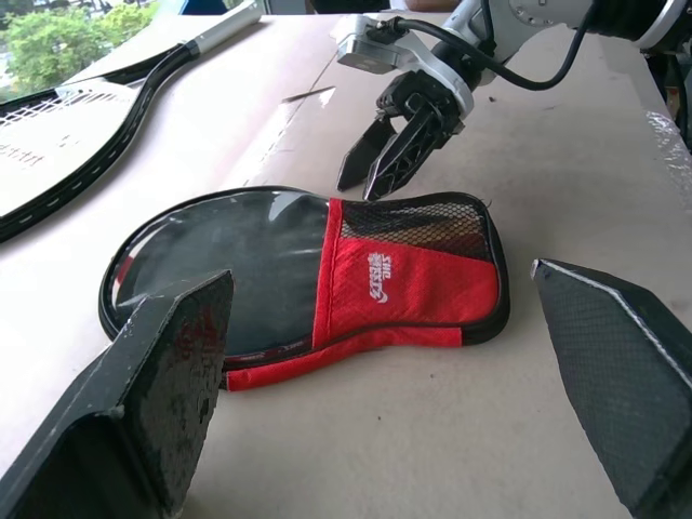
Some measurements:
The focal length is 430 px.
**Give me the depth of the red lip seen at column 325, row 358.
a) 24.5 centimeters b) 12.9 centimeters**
a) 24.5 centimeters

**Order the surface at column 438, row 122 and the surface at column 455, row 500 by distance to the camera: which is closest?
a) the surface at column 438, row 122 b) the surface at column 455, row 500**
b) the surface at column 455, row 500

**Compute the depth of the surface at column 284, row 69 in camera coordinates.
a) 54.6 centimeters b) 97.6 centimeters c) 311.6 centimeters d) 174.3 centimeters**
a) 54.6 centimeters

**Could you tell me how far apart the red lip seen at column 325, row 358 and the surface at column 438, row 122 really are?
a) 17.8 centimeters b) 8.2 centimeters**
a) 17.8 centimeters

